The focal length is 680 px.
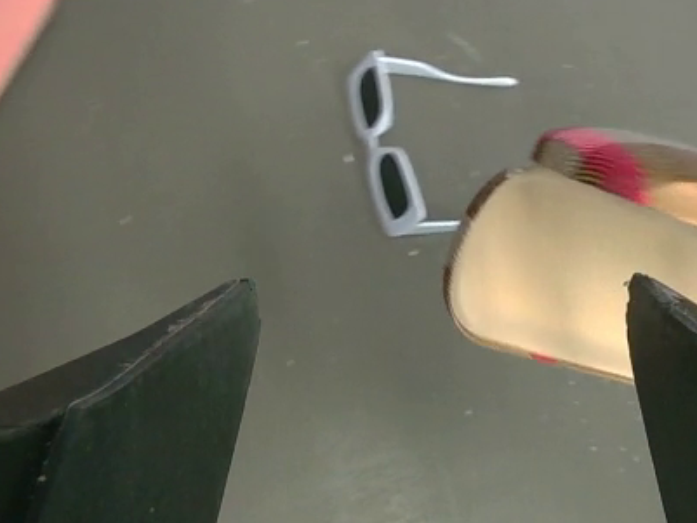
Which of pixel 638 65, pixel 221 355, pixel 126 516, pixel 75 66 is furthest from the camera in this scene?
pixel 638 65

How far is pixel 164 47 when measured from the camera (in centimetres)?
50.9

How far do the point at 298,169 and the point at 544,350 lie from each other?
33.1 cm

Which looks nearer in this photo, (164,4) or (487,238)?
(487,238)

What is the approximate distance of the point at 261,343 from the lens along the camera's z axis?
46.4 cm

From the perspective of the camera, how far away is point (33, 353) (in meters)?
0.418

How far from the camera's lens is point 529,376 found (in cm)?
52.4

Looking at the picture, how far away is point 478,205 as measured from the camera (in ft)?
0.659

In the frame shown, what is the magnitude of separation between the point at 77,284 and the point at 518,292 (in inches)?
12.42

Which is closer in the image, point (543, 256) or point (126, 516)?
point (126, 516)

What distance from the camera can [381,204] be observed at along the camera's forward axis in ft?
1.722

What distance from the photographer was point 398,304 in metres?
0.506

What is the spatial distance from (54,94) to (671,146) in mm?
427

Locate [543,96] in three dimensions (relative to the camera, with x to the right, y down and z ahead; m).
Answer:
(0.188, -0.159, 0.631)

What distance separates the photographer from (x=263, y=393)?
0.453 meters

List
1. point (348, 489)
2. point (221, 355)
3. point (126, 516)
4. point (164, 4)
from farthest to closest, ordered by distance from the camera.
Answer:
point (164, 4), point (348, 489), point (221, 355), point (126, 516)

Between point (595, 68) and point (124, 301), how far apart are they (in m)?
0.508

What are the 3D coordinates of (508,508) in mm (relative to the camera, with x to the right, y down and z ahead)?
(114, 175, 484)

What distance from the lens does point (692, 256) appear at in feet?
0.693

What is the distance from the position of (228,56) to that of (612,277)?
39.7cm

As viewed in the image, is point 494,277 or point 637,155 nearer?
point 637,155

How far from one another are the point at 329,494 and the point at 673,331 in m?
0.366

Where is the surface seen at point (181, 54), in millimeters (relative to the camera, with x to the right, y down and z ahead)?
(-123, -154, 513)
